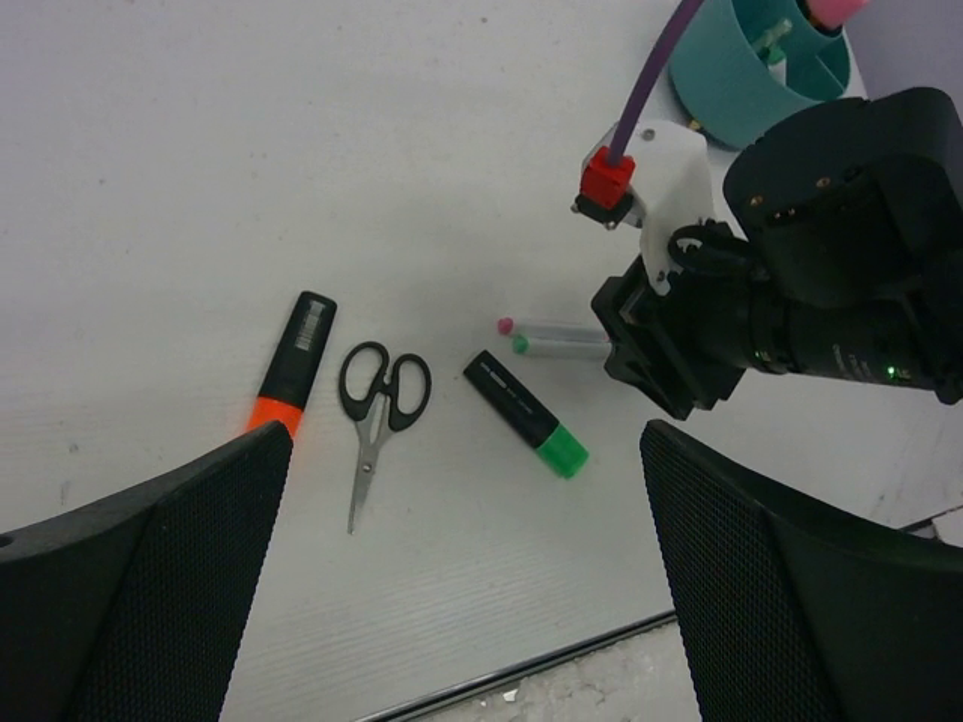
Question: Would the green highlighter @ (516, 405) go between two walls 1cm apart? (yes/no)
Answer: no

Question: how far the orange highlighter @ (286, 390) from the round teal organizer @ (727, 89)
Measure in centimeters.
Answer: approx. 44.8cm

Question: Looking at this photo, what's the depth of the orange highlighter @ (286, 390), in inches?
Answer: approx. 13.2in

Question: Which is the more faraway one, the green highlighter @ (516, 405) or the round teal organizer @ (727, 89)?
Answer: the round teal organizer

